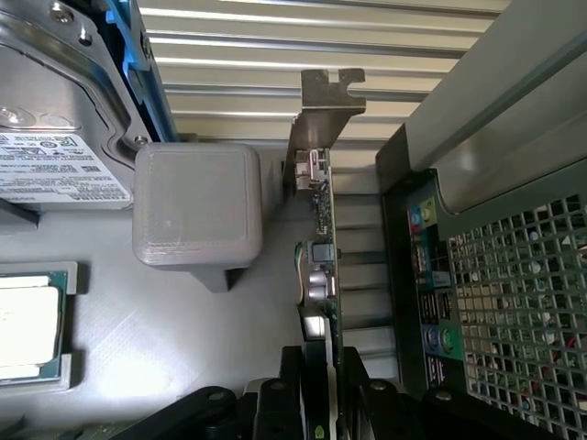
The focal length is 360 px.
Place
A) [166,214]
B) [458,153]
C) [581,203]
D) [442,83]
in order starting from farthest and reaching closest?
[458,153], [442,83], [581,203], [166,214]

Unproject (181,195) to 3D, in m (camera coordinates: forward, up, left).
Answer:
(0.078, 0.006, 0.024)

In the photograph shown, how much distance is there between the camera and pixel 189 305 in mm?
206

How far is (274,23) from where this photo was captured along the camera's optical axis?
26.9 centimetres

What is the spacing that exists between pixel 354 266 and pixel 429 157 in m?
0.09

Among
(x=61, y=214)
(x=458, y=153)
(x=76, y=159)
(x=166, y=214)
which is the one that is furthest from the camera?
(x=61, y=214)

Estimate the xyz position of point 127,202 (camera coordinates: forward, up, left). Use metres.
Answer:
(0.192, 0.012, 0.088)

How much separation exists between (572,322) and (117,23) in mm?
158

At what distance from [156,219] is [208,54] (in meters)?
0.22

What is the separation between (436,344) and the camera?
19.9cm

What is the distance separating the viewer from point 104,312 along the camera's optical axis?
7.78 inches

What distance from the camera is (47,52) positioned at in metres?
0.09

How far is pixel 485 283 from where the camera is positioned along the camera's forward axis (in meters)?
0.16

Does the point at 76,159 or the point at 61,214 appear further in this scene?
the point at 61,214

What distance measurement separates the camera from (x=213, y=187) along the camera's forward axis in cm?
8.0

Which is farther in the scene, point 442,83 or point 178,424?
point 442,83

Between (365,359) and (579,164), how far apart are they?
0.15 m

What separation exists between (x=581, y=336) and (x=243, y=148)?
12.1cm

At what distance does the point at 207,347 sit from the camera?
203mm

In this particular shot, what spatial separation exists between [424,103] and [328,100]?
0.311 ft

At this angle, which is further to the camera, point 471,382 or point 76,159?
point 471,382

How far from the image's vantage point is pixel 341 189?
9.58 inches

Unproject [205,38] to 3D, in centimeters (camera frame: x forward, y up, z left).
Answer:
(25.7, 13.3, 6.2)
